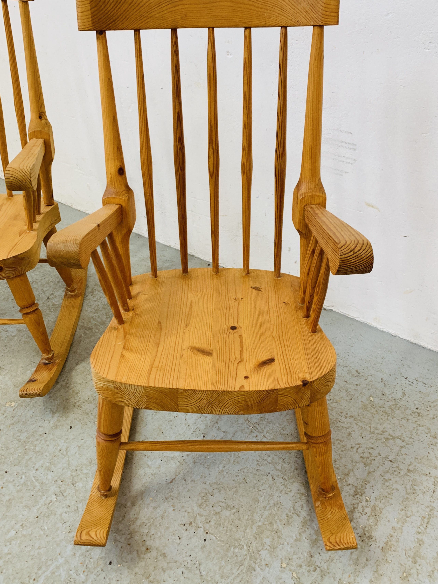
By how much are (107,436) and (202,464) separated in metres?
0.30

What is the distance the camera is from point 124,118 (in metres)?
1.75

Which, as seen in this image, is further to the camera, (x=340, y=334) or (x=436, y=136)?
(x=340, y=334)

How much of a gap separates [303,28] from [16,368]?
3.93 feet

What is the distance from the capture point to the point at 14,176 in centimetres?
98

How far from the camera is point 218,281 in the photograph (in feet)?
3.39

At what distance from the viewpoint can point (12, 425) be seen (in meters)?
1.19

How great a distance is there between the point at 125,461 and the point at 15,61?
104 cm

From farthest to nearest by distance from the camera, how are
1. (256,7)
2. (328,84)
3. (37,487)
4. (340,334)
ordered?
(340,334), (328,84), (37,487), (256,7)

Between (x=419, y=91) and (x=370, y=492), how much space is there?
3.01 feet

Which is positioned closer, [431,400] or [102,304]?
[431,400]

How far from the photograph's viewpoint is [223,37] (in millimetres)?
1358

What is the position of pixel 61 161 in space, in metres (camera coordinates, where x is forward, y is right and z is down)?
(2.12, -0.71, -0.58)

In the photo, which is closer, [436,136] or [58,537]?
[58,537]

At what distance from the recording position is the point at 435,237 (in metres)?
1.28

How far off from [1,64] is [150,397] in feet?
6.36

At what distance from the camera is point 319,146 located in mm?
926

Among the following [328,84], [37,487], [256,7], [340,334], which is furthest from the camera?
[340,334]

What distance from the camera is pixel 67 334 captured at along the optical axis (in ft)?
4.67

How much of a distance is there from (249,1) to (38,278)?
48.0 inches

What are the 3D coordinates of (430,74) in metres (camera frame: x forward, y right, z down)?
(1.12, 0.49, -0.50)

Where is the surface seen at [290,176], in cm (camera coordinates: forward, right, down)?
(148, 22, -35)

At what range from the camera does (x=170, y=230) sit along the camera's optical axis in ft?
6.17
